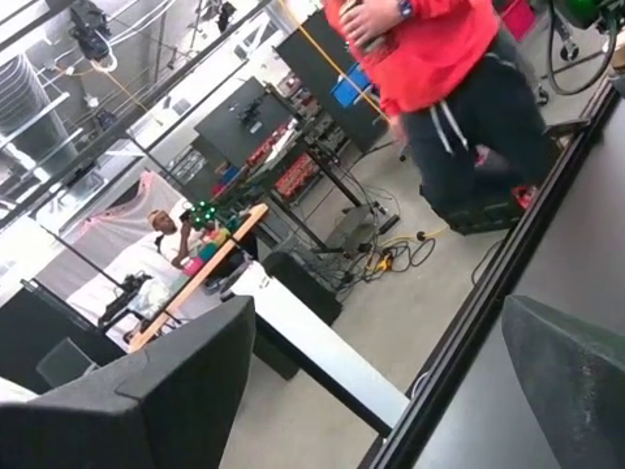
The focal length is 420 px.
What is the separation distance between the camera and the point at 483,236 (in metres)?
2.204

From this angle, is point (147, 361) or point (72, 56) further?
point (72, 56)

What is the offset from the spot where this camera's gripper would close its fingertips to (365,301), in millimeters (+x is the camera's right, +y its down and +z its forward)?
(323, 410, 2577)

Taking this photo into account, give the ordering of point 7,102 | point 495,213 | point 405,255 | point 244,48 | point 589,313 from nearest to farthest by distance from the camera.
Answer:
point 589,313
point 495,213
point 405,255
point 7,102
point 244,48

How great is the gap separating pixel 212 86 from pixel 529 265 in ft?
14.200

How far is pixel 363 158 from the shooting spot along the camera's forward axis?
5.269 m

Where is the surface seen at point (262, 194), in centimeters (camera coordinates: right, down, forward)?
(-39.1, -31.4, 340.1)

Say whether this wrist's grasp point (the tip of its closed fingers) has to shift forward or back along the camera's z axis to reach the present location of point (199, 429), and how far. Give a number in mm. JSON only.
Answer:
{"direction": "back", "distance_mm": 32}

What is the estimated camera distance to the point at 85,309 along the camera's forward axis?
3.331 metres

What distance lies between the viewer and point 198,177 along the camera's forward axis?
377.1 cm

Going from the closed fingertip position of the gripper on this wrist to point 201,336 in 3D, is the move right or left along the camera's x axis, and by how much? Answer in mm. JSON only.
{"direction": "left", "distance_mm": 39}

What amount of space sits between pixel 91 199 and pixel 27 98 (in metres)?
0.968

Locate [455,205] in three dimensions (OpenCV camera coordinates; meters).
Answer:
(0.760, -0.155, 2.198)

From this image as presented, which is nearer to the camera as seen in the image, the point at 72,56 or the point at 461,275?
the point at 461,275

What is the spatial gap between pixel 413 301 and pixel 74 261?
2719 millimetres

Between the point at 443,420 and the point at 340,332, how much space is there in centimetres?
224.3

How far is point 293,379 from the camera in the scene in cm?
272.3

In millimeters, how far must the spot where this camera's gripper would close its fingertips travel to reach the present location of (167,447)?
60

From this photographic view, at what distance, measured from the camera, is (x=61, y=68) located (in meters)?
3.830

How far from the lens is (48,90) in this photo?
12.546ft

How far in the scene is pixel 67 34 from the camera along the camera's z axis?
3787 mm

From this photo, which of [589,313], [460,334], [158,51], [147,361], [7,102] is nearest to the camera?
[147,361]

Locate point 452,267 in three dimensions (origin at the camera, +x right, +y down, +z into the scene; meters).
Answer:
(0.754, 0.179, 2.218)

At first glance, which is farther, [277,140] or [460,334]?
[277,140]

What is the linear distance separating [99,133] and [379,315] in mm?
3087

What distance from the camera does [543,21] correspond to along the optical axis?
2.874 meters

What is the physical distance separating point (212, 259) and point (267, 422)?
3.477 feet
